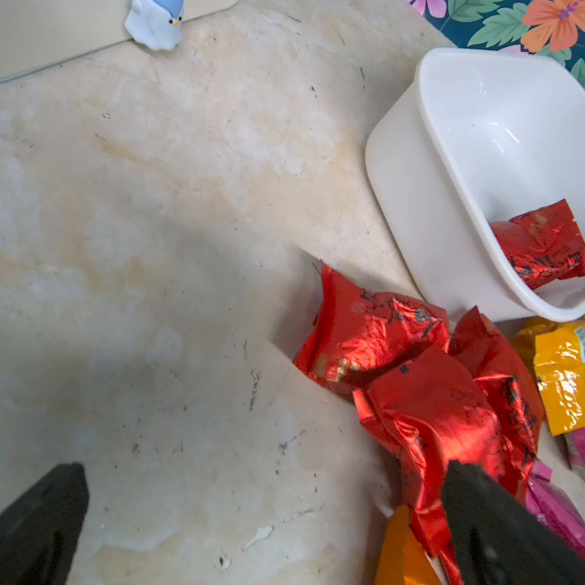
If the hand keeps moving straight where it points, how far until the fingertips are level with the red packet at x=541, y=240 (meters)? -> 0.175
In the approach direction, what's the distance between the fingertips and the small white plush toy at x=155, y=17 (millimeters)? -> 153
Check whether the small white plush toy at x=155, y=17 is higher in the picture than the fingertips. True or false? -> True.
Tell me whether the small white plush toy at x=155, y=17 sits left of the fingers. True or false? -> True.
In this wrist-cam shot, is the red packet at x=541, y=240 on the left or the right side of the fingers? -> right
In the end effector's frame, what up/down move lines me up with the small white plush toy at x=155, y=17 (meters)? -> up 0.104
